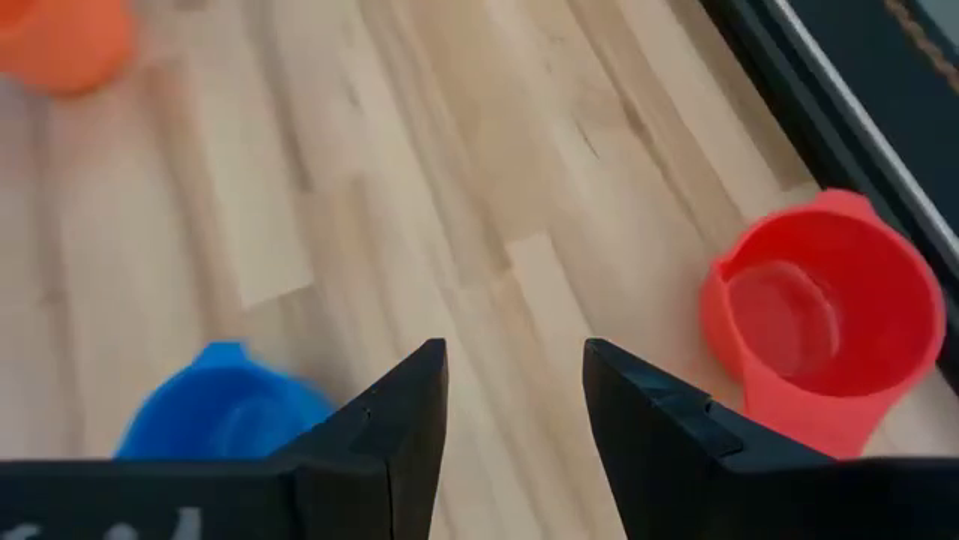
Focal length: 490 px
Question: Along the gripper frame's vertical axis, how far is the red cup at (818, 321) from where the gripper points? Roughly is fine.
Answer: Go 4 centimeters down.

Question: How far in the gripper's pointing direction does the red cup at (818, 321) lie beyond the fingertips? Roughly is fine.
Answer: Roughly 10 centimeters ahead of the tips.

